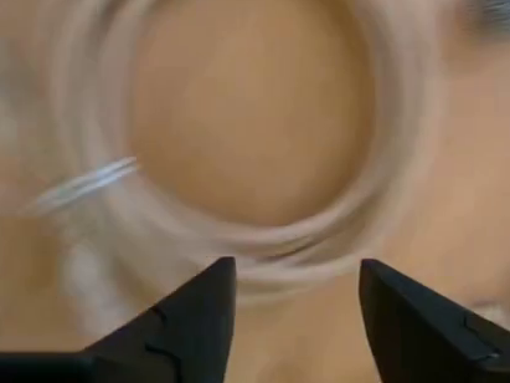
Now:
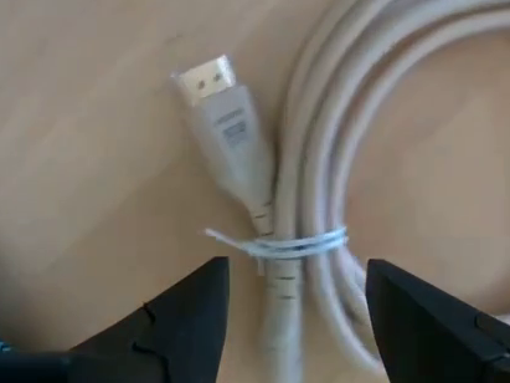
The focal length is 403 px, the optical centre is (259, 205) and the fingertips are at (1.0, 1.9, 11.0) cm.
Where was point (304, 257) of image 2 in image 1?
[98, 191]
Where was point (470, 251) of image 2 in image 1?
[267, 170]
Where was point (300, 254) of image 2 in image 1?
[91, 191]
